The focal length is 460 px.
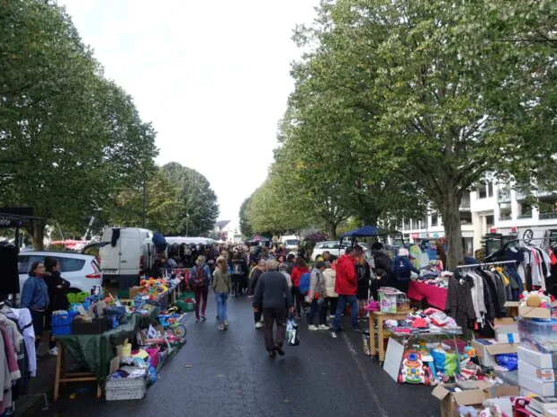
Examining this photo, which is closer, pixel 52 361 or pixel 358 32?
pixel 52 361

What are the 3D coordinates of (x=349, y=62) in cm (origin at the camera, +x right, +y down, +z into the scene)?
(261, -537, 1683)

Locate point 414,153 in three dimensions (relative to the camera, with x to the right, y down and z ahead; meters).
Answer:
(4.90, -2.00, 16.57)

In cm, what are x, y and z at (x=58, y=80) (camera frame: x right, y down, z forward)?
(-707, -411, 1448)

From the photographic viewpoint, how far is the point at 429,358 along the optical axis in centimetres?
697

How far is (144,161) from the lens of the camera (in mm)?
29046

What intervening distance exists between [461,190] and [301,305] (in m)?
9.50

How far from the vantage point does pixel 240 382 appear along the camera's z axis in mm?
6926

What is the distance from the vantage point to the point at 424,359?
696cm

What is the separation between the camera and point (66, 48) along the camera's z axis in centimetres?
1576

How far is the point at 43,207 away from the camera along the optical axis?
17484 mm

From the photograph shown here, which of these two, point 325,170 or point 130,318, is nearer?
point 130,318

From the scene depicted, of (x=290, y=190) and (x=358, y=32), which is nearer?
(x=358, y=32)

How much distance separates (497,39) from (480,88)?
5.25 ft

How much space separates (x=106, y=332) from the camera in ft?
22.0

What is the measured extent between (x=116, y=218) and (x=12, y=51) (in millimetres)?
17608

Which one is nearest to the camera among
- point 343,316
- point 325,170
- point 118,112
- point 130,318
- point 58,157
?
point 130,318

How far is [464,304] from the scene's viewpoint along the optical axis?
24.8ft

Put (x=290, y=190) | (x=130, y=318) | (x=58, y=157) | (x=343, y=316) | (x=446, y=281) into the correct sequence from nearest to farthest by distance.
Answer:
(x=130, y=318), (x=446, y=281), (x=343, y=316), (x=58, y=157), (x=290, y=190)

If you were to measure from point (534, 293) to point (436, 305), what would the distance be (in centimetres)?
429

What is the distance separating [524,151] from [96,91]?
2082cm

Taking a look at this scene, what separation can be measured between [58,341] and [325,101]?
1373cm

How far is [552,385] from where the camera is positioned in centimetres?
458
